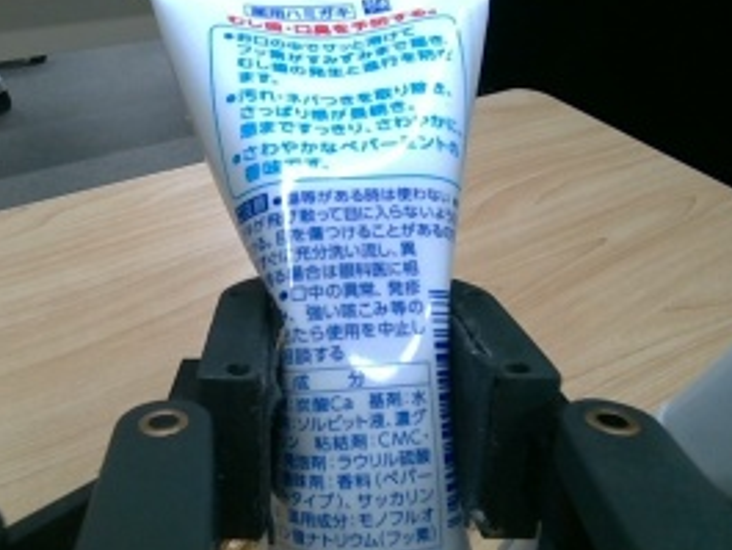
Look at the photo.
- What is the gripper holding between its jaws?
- A toothpaste tube
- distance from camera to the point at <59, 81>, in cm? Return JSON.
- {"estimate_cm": 161.3}
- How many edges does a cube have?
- Twelve
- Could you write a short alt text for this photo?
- A black robot gripper holds a white tube printed with Japanese text above a light wooden table.
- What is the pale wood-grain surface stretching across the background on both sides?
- A wooden tabletop
